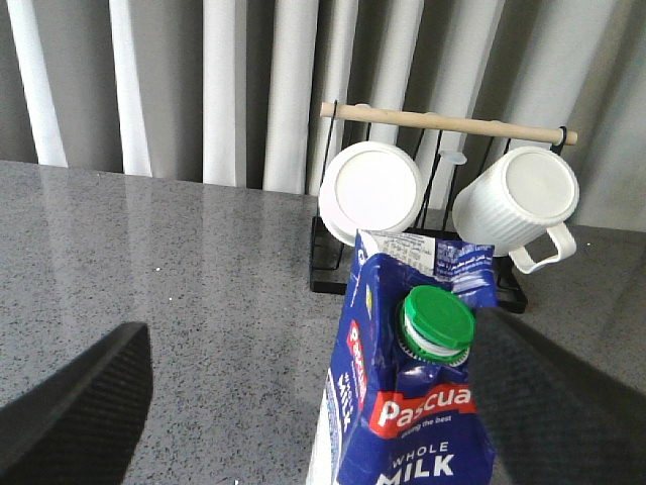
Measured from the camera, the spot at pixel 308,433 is 36.5 cm away.
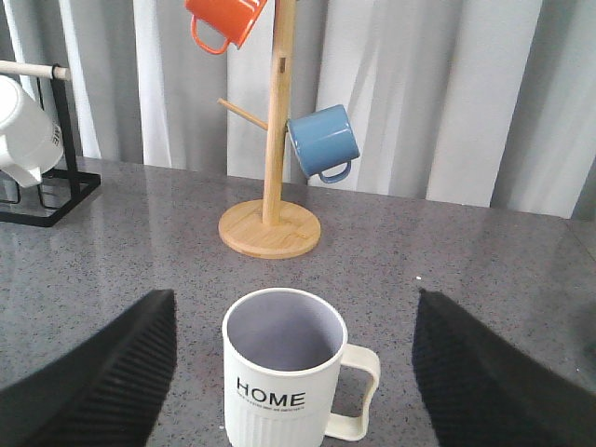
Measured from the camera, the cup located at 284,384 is 27.5 cm away.
